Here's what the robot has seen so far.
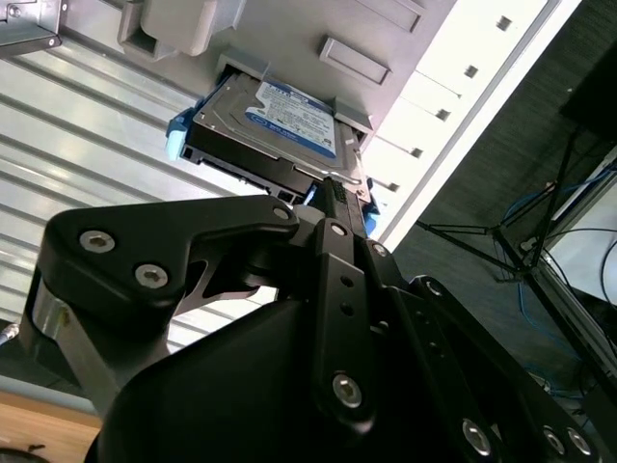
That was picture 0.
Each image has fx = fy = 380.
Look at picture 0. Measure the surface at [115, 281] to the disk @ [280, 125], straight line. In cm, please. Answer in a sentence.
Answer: The distance separating the surface at [115, 281] and the disk @ [280, 125] is roughly 17.3cm.
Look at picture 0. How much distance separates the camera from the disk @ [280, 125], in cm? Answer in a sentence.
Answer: The distance between the lens and the disk @ [280, 125] is 22.6cm.
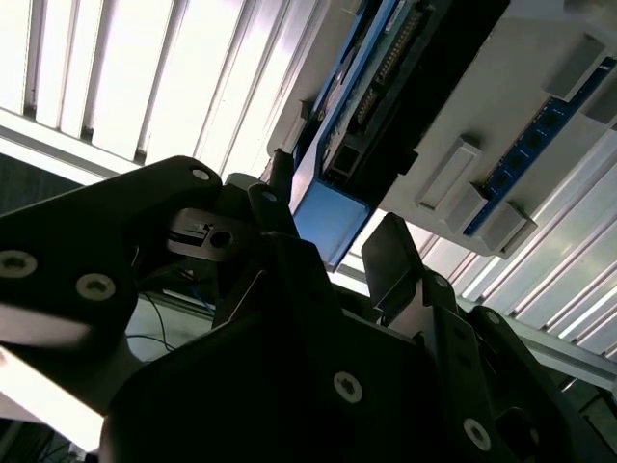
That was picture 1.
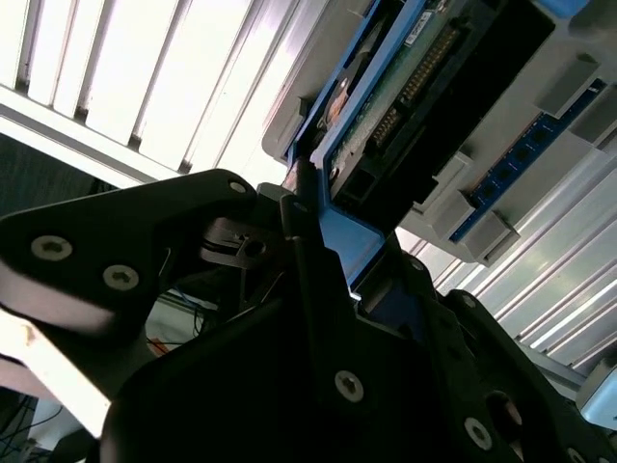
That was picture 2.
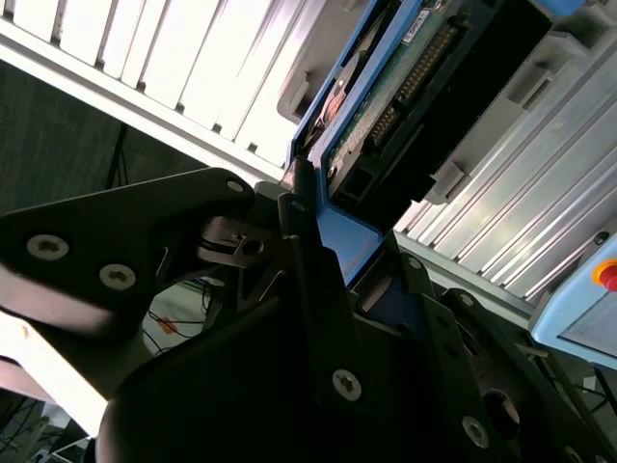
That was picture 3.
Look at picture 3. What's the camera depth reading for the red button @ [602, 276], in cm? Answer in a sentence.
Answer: The camera is separated from the red button @ [602, 276] by 41.5cm.
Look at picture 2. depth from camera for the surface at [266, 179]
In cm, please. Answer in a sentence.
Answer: Along the camera's viewing axis, the surface at [266, 179] is 29.6cm out.
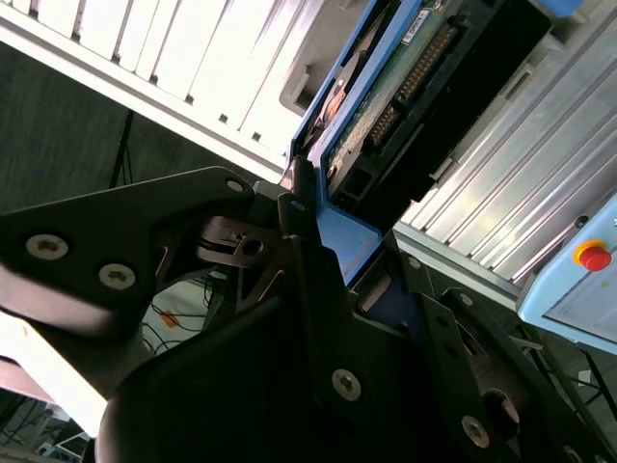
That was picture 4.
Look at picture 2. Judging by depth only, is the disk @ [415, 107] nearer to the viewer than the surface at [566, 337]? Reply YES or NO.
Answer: YES
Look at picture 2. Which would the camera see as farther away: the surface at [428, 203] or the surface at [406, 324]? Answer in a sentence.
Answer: Of the surface at [428, 203] and the surface at [406, 324], the one with the larger depth is the surface at [428, 203].
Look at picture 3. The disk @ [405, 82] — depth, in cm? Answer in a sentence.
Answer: From where the picture was taken, the disk @ [405, 82] is about 11.4cm away.
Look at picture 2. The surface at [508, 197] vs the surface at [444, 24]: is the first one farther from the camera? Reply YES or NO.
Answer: YES
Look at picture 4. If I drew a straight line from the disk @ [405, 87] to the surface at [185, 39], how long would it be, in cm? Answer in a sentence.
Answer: Measured in 3D, the distance from the disk @ [405, 87] to the surface at [185, 39] is 33.0cm.
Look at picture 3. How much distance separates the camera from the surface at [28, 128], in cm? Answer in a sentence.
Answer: The surface at [28, 128] appears at a camera distance of 118.7cm.
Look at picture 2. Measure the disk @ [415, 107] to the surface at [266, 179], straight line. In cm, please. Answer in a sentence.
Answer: distance from the disk @ [415, 107] to the surface at [266, 179] is roughly 20.2cm
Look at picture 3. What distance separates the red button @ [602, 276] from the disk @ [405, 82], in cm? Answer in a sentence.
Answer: The red button @ [602, 276] and the disk @ [405, 82] sit about 43.3cm from each other.
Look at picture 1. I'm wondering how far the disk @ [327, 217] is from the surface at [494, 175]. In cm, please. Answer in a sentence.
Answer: Going straight from the surface at [494, 175] to the disk @ [327, 217] covers 19.4cm.
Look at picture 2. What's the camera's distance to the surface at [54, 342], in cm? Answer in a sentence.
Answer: The image puts the surface at [54, 342] at a depth of 6.2cm.
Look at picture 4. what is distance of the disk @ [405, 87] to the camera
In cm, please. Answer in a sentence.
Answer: By my estimate, the disk @ [405, 87] is 11.5cm from the camera.
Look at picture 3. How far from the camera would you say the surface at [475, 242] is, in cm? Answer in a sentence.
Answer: The depth at the surface at [475, 242] is 45.1cm.
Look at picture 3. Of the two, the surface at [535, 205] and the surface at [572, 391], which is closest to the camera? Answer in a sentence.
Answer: Comparing the surface at [535, 205] with the surface at [572, 391], the nearer to the camera is the surface at [535, 205].
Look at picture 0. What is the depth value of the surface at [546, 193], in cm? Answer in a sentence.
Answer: The surface at [546, 193] has a depth from the camera of 122.5cm.
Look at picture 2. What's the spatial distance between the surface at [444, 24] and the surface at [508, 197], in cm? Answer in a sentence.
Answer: The distance separating the surface at [444, 24] and the surface at [508, 197] is roughly 23.0cm.
